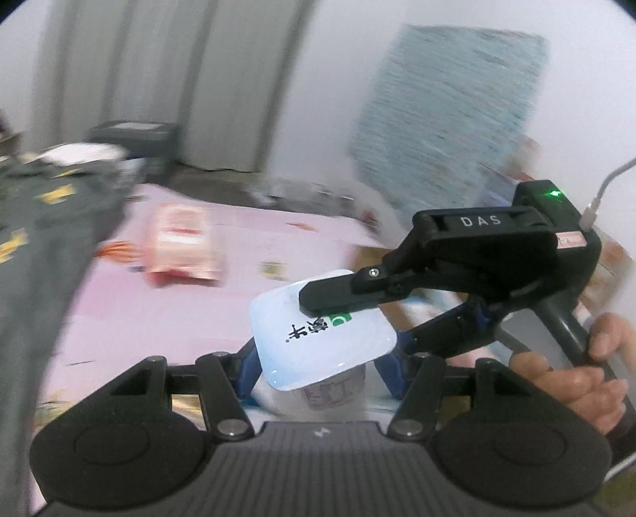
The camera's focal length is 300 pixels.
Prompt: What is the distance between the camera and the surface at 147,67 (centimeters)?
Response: 155.3 cm.

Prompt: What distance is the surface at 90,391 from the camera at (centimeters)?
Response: 22.1 cm.

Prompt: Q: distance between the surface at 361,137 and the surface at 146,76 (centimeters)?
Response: 174.6 cm.

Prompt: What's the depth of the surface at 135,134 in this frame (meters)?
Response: 1.386 m.

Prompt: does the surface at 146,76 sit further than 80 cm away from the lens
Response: Yes.

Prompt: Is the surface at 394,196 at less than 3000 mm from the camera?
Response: Yes.

